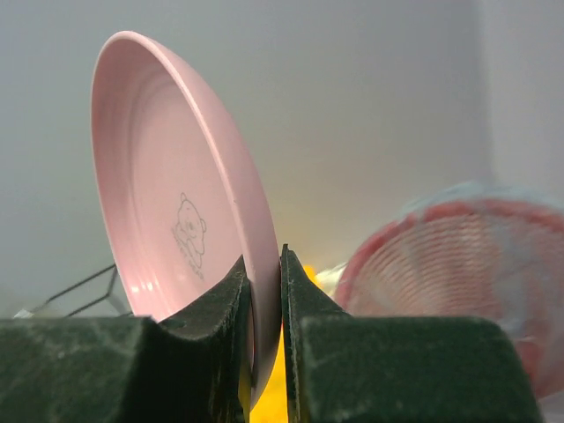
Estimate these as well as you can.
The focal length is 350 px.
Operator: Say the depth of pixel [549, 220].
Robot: I'd say 13.0 inches.
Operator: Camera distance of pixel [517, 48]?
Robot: About 16.6 inches.
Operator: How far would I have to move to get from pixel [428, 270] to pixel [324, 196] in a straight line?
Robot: 9.2 inches
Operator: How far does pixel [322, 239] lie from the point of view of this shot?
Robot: About 26.4 inches.
